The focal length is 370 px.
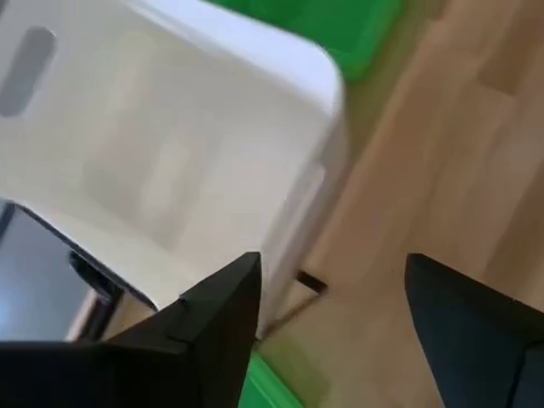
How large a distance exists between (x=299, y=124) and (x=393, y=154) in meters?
0.162

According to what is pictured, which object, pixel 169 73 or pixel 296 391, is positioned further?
pixel 296 391

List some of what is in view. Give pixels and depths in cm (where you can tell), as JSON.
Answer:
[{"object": "wooden tabletop", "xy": [532, 147], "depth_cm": 30.9}, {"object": "white basket", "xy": [158, 159], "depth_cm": 26.7}, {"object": "bright green basket", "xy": [328, 27]}]

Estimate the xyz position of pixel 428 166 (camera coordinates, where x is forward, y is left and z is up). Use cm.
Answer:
(34.0, -15.1, 3.7)

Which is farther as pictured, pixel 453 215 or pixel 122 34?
pixel 453 215

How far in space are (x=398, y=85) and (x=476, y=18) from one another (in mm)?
98

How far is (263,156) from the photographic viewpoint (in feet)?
0.780

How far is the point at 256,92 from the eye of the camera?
242 millimetres

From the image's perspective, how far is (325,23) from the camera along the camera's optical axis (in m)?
0.337

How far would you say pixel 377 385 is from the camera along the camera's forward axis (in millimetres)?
331

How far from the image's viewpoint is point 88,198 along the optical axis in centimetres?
28.3

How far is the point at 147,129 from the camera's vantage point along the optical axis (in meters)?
0.273

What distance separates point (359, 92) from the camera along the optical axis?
375 mm

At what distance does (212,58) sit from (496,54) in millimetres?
272

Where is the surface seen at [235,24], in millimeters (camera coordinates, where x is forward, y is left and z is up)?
(171, 17, 83)

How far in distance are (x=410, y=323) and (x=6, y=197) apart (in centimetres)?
32.1

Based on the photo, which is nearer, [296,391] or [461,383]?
[461,383]

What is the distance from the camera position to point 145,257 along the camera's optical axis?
0.241 meters
